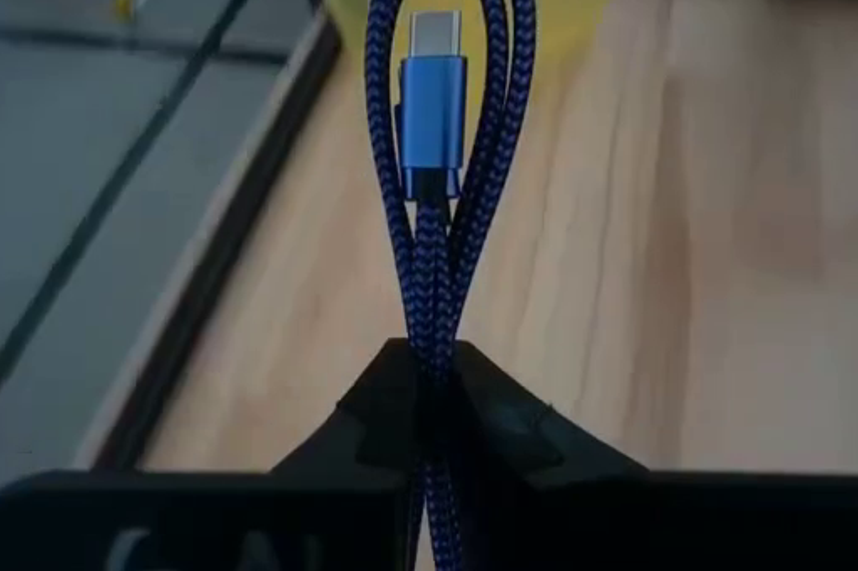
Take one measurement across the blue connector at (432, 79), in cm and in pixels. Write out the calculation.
Real size ≈ 3.2 cm
Endpoints: (425, 203), (436, 10)
Size in pixels = √((436 − 425)² + (203 − 10)²) = 193 px
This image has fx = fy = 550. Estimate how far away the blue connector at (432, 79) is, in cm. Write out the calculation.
Depth = focal length × real size / size in pixels = 550 × 3.2 / 193 = 9.1 cm
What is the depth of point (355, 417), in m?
0.072
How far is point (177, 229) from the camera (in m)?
1.551
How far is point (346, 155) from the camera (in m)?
0.405
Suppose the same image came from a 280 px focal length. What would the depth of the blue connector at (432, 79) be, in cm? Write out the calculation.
Depth = focal length × real size / size in pixels = 280 × 3.2 / 193 = 4.6 cm
